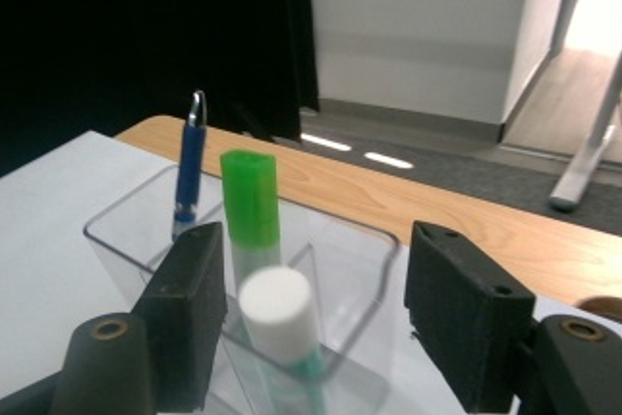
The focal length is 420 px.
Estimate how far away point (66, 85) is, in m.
1.107
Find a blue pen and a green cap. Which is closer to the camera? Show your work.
Blue pen: pixel (188, 192), depth ≈ 20.9 cm
Green cap: pixel (250, 168), depth ≈ 17.2 cm
Comparison: 17.2 < 20.9
Closer to the camera: green cap
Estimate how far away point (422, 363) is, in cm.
22.3
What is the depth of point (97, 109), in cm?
119.6
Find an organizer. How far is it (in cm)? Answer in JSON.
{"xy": [311, 410], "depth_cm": 14.2}
